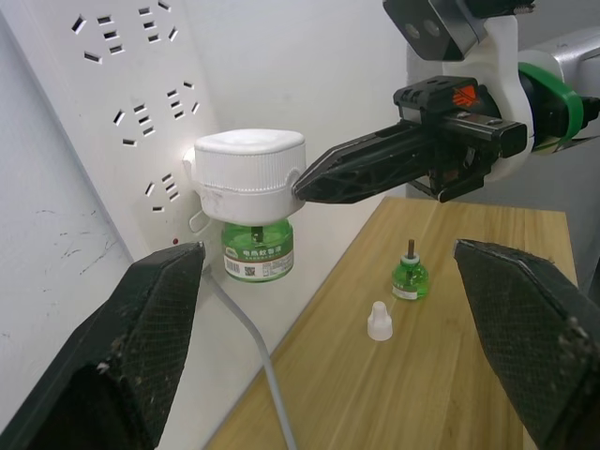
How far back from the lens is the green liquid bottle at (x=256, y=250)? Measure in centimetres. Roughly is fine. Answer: 21
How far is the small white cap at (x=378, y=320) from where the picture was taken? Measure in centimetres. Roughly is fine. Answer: 40
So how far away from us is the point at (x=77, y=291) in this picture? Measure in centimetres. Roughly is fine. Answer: 20
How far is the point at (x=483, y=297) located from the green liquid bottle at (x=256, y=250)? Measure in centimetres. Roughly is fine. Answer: 14
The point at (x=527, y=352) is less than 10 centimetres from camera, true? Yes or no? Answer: yes
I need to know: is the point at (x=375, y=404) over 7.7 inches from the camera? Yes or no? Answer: yes
